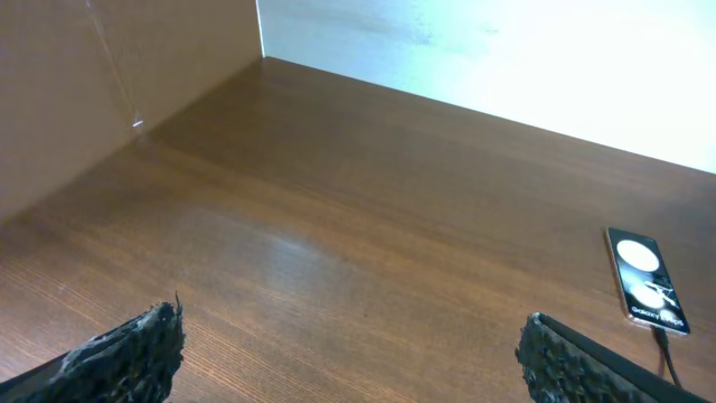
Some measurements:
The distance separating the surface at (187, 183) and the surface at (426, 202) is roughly 0.38 meters.
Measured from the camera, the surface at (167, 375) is 0.09 meters away.
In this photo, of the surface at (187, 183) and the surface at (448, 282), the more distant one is the surface at (187, 183).
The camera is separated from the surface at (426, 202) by 0.58 meters.
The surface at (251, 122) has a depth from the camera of 0.70 meters.
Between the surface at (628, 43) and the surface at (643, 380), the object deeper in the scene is the surface at (628, 43).
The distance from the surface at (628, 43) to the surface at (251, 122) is 0.70 meters.
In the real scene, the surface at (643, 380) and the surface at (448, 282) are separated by 0.43 meters, point to point.
